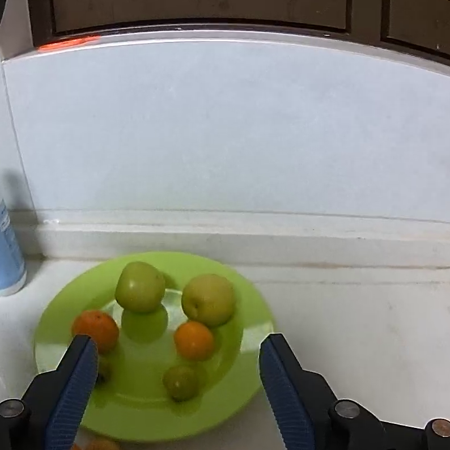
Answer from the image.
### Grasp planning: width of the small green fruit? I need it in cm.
2.7

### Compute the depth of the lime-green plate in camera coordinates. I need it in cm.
23.8

